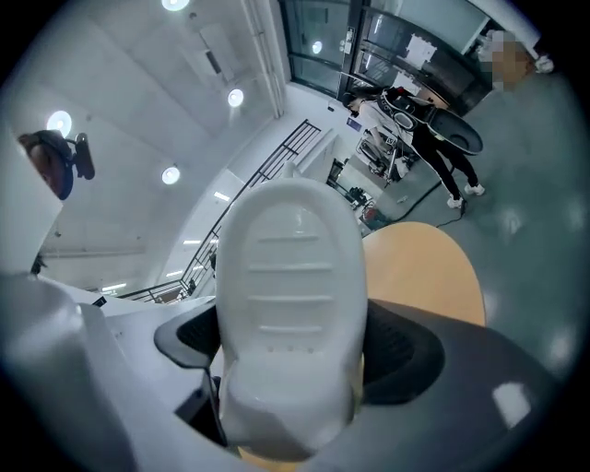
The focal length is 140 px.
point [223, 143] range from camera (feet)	8.0
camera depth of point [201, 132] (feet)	6.5
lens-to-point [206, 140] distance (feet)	7.1
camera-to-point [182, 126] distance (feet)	5.5
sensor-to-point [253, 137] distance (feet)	9.0
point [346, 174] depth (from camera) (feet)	9.8
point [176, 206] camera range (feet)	7.9
